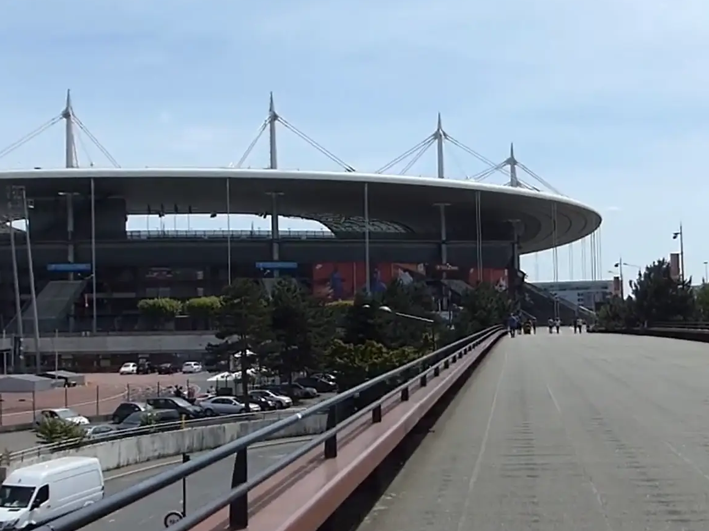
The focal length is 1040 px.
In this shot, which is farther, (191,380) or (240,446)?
(191,380)

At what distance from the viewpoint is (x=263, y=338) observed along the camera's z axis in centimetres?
6711

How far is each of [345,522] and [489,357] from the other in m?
34.1

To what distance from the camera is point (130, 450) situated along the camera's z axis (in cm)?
3640

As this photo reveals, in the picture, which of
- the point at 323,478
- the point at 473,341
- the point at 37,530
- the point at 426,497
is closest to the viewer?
the point at 37,530

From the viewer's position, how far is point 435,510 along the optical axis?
8956 millimetres

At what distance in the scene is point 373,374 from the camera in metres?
54.4

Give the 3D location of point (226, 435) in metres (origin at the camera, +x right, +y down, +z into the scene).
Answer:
(-5.18, 6.90, 42.39)

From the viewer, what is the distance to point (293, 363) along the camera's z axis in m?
72.0

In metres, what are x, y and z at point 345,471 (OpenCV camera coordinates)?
(-0.07, 1.60, 8.08)

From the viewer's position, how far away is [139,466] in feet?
117

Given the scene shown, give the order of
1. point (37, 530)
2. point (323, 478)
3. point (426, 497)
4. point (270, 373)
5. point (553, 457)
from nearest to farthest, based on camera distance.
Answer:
point (37, 530), point (323, 478), point (426, 497), point (553, 457), point (270, 373)

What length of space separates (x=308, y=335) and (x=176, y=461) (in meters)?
37.0

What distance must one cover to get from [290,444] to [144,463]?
85.7ft

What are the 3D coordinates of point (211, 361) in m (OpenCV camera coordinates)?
(-10.17, 6.86, 74.75)

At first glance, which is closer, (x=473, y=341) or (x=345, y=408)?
(x=345, y=408)

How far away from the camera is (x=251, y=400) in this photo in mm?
59030

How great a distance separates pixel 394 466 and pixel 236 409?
4456 cm

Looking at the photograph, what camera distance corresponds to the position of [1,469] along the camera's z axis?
96.8 feet

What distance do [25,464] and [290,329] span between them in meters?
42.8

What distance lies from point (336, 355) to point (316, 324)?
6101mm

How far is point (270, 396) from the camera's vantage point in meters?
61.1

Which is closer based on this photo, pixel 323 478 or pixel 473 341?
pixel 323 478
